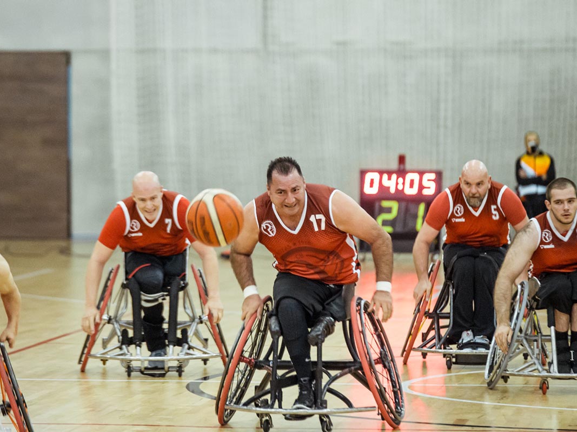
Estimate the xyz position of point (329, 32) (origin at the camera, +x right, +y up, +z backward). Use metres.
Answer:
(0.62, 2.83, -29.50)

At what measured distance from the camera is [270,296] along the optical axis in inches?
355

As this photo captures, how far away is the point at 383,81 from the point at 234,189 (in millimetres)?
3098

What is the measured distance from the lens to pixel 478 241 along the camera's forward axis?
493 inches

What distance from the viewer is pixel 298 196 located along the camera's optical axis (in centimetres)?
872

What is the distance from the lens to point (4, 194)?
33.0m

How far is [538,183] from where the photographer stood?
2491 centimetres

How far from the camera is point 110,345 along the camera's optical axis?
14279 millimetres

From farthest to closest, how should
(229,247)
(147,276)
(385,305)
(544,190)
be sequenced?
(229,247) > (544,190) > (147,276) > (385,305)

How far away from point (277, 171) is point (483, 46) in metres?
20.5

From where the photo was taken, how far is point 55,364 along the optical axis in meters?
12.7

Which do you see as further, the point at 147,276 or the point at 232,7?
the point at 232,7

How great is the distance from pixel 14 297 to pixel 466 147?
20775 millimetres

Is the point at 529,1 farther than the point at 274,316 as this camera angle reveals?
Yes

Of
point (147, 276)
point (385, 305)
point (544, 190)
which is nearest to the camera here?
point (385, 305)

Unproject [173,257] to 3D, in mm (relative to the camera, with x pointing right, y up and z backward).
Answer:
(-735, -264, -12249)

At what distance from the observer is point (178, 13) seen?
97.3 ft

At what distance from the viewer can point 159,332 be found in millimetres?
12210

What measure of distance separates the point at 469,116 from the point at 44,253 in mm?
6692

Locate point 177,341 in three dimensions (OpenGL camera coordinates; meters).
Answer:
(-0.69, -0.78, -11.88)

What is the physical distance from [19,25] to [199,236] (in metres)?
24.1

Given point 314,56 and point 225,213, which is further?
point 314,56

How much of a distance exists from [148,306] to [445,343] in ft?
6.34
